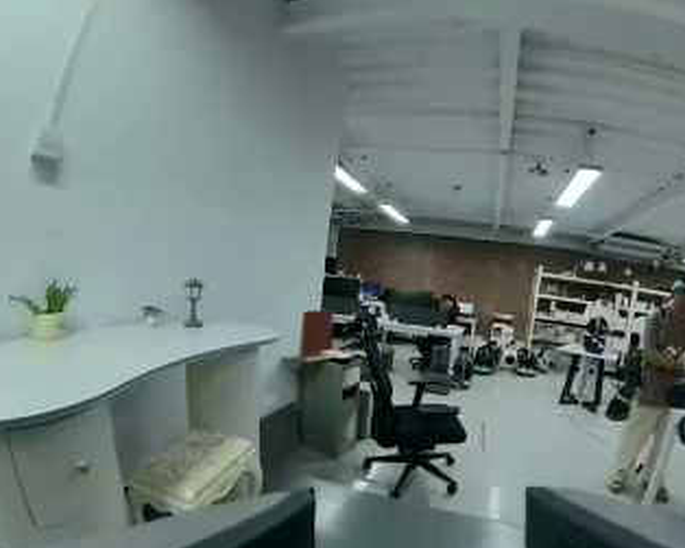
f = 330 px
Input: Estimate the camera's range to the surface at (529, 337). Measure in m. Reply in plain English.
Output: Measured from the camera, the surface at (529, 337) is 4.73 m away.
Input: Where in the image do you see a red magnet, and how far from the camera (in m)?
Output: I'd need a view that shows the red magnet, and this one doesn't.
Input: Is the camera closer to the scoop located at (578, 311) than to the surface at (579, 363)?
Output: I don't see a scoop.
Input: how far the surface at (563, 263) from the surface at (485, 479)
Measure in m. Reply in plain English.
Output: The straight-line distance between the surface at (563, 263) and the surface at (485, 479) is 4.09 m.
